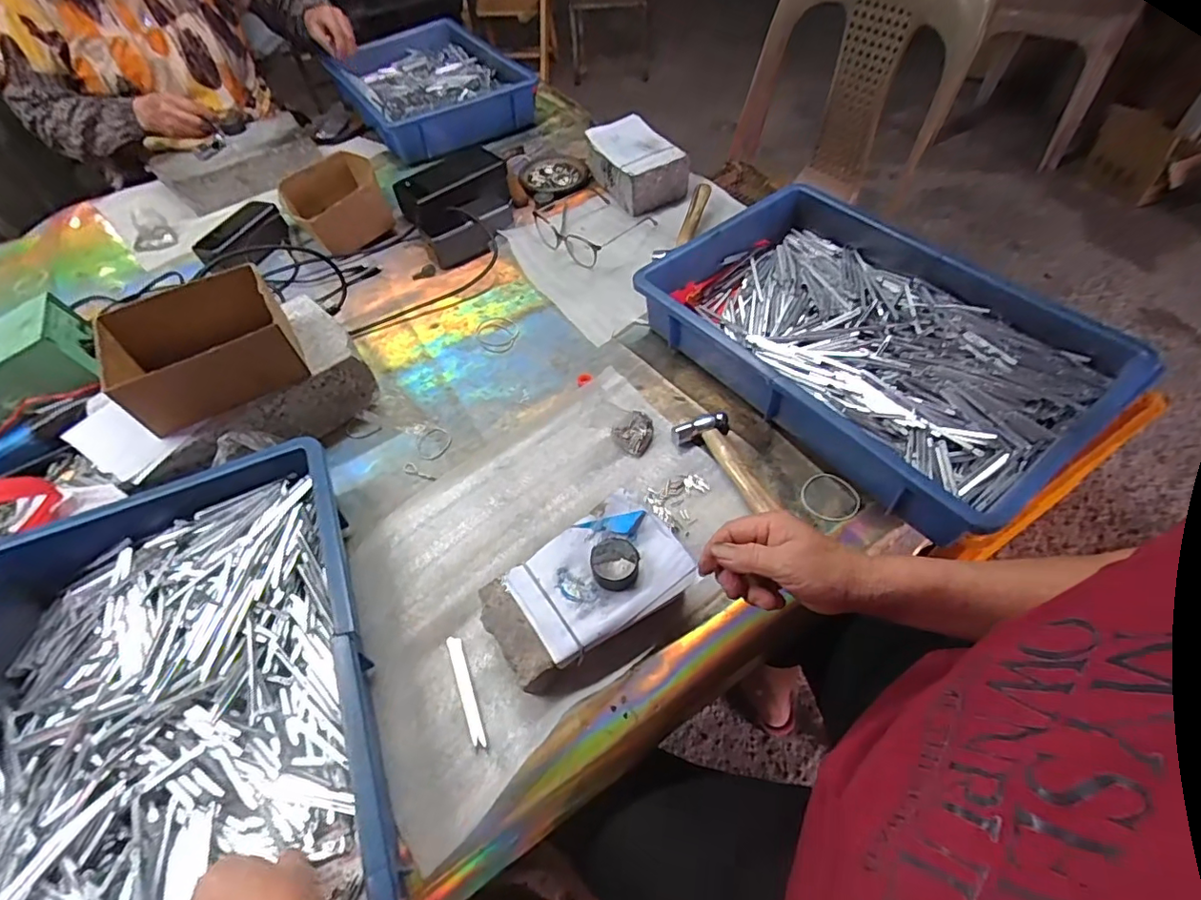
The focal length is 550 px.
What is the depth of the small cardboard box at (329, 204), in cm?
84.7
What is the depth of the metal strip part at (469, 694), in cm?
45.5
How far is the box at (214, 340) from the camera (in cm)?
54.9
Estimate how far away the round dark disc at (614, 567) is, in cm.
45.8
